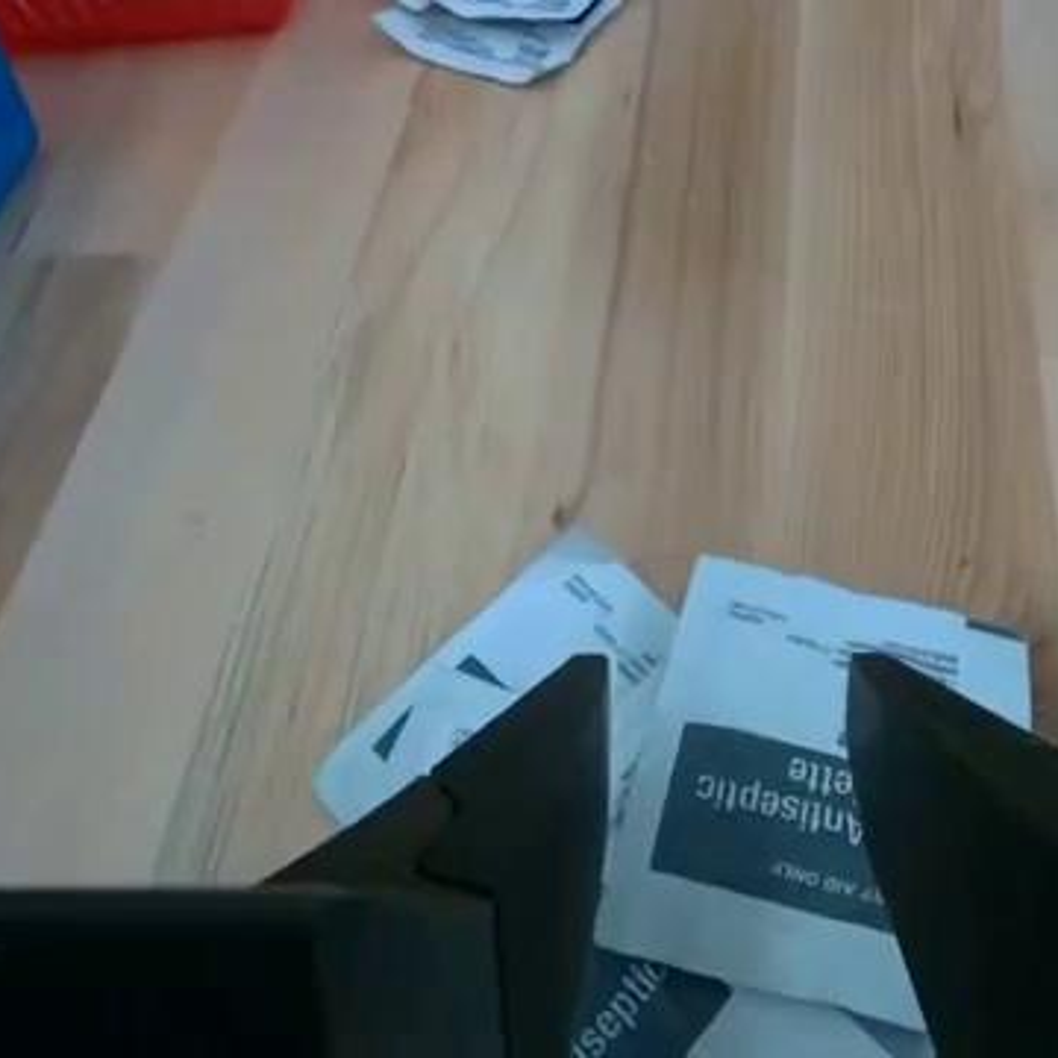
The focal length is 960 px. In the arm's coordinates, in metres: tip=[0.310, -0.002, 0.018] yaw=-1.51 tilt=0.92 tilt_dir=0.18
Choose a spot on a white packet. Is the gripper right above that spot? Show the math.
White packet: at (742, 900)
Where the gripper would land: (750, 775)
Gap right in the picture: about -0.002 m
Gap up in the picture: about -0.016 m
Picture right, in the arm's axes = (cos(yaw), sin(yaw)) = (cos(-1.51), sin(-1.51)) = (0.061, -0.998)
Picture up, in the arm's axes = (-sin(yaw), cos(yaw)) = (0.998, 0.061)
Move = gap right * picture right + gap up * picture up = -0.002 * (0.061, -0.998) + (-0.016) * (0.998, 0.061) = (-0.016, 0.001) m
Goal = tip + move = (0.310, -0.002) + (-0.016, 0.001) = (0.294, -0.001) m
Length of the move = sqrt((-0.016)^2 + 0.001^2) = 0.016 m
Lined up (within 0.02 m)? 0.016 < 0.02, so yes
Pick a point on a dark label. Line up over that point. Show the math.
Dark label: at (762, 824)
Where the gripper would land: (750, 775)
Gap right in the picture: about 0.001 m
Gap up in the picture: about -0.006 m
Picture right, in the arm's axes = (cos(yaw), sin(yaw)) = (cos(-1.51), sin(-1.51)) = (0.061, -0.998)
Picture up, in the arm's axes = (-sin(yaw), cos(yaw)) = (0.998, 0.061)
Move = gap right * picture right + gap up * picture up = 0.001 * (0.061, -0.998) + (-0.006) * (0.998, 0.061) = (-0.006, -0.001) m
Goal = tip + move = (0.310, -0.002) + (-0.006, -0.001) = (0.304, -0.003) m
Length of the move = sqrt((-0.006)^2 + (-0.001)^2) = 0.006 m
Lined up to begin with (within 0.02 m)? 0.006 < 0.02, so yes
